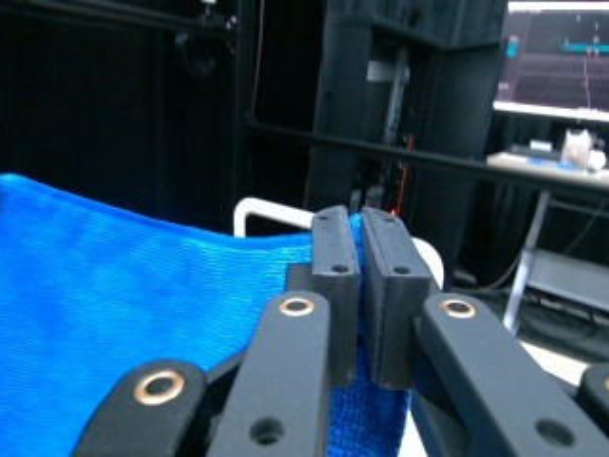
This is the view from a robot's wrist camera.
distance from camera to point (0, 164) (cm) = 106
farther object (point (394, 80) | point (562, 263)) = point (394, 80)
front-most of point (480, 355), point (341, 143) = point (480, 355)
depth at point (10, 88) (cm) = 103
